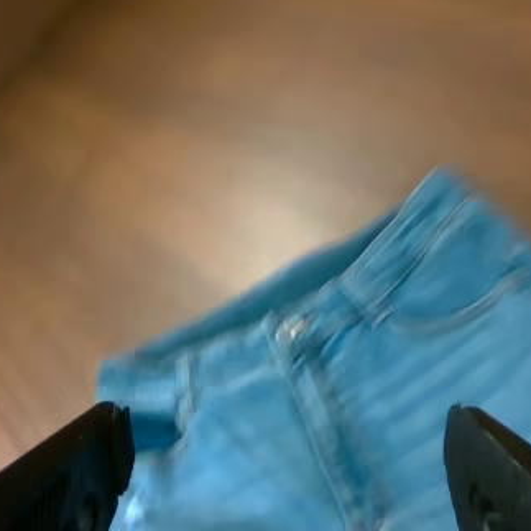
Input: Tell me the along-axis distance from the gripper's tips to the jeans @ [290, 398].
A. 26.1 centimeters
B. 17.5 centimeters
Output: A
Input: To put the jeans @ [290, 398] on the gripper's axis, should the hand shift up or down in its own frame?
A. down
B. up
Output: A
